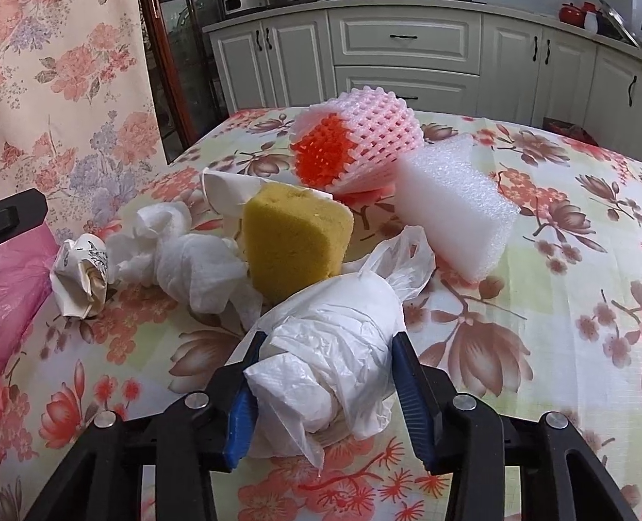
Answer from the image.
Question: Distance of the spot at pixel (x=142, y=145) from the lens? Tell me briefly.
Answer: 60.6 centimetres or so.

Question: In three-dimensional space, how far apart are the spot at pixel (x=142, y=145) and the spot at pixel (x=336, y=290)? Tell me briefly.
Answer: Approximately 69.0 centimetres.

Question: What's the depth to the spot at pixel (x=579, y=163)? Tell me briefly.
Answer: Depth: 26.2 centimetres.

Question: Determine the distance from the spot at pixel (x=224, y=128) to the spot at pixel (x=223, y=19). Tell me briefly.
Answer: I get 185.6 centimetres.

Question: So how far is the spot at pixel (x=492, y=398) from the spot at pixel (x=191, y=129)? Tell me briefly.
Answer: 211.4 centimetres or so.

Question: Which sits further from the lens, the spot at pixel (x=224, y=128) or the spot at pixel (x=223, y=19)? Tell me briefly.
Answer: The spot at pixel (x=223, y=19) is more distant.

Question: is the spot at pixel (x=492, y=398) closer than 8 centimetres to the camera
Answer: nope

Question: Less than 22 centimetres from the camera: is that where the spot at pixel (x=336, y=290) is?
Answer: yep

